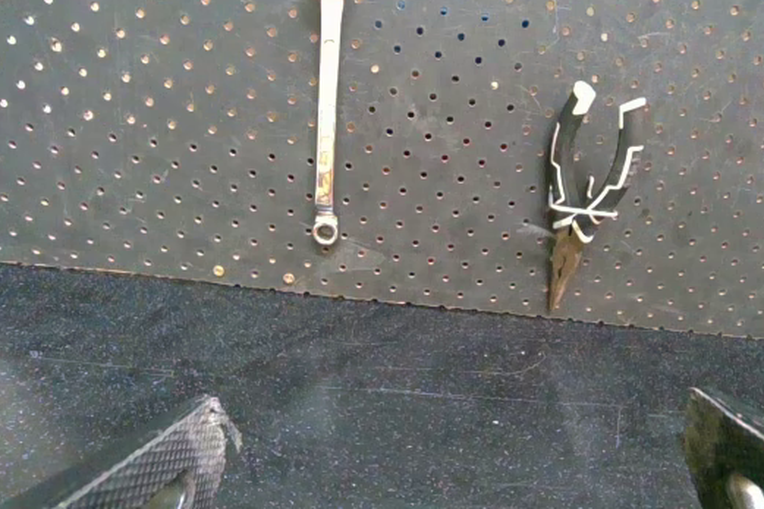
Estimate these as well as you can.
The pliers seen at column 571, row 214 sits 26 centimeters from the gripper's fingertips.
Straight-line range from the fingertips to the wrench seen at column 330, row 100: 26 centimeters.
